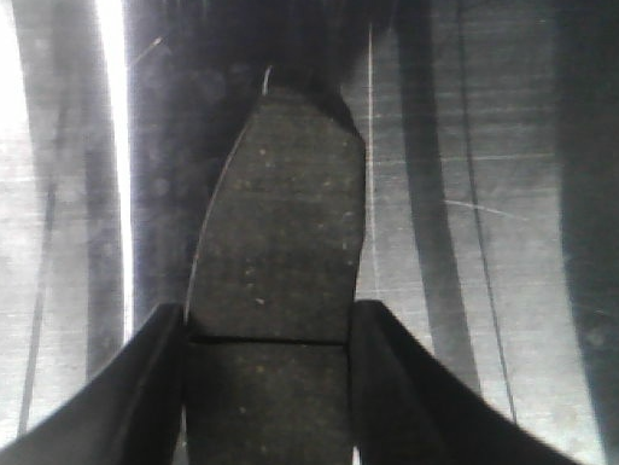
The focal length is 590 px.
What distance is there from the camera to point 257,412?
11.6 cm

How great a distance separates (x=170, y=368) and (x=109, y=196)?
0.201 feet

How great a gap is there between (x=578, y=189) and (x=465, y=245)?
3.2 cm

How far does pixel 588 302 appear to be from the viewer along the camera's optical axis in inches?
6.25

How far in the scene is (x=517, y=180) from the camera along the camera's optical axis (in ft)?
0.503

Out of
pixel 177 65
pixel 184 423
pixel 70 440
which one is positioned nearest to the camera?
pixel 70 440

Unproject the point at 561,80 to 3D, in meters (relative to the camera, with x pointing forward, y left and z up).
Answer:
(0.151, -0.062, 0.038)

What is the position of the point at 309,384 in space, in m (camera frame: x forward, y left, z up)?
(0.115, 0.000, -0.029)

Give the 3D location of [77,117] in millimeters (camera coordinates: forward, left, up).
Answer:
(140, 56, 28)

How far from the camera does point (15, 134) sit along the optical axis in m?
0.139

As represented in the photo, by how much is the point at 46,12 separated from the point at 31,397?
9.4cm

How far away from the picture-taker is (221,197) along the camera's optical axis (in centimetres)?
11.6

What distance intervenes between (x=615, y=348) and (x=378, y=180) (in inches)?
2.95

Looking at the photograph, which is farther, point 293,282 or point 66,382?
point 66,382

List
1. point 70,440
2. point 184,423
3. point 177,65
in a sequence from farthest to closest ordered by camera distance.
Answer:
point 177,65 > point 184,423 > point 70,440

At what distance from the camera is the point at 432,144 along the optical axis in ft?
0.492

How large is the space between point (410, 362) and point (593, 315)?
8.6 cm

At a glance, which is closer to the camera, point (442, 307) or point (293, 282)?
point (293, 282)

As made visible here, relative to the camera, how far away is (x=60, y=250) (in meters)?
0.143

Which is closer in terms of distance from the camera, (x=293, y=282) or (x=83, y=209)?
(x=293, y=282)

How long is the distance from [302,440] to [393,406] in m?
0.032

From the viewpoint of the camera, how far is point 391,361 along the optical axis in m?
0.094

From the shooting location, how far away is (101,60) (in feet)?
0.457
